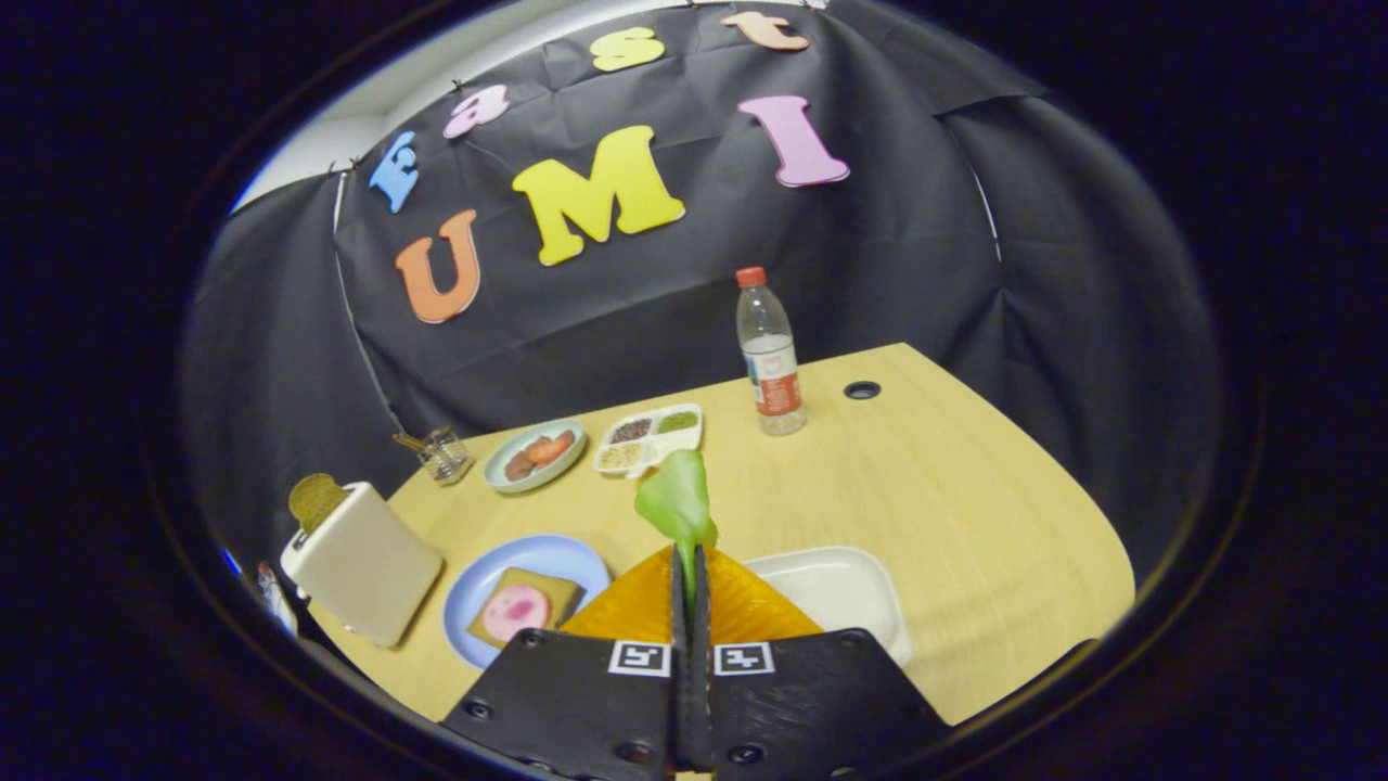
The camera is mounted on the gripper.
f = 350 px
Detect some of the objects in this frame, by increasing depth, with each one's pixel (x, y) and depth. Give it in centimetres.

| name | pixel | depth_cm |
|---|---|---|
| pink sausage slice | [513, 609] | 21.3 |
| blue plate | [555, 555] | 30.8 |
| plastic bottle | [765, 334] | 37.9 |
| white divided tray | [632, 458] | 46.3 |
| yellow letter | [624, 168] | 58.5 |
| orange letter | [429, 305] | 70.7 |

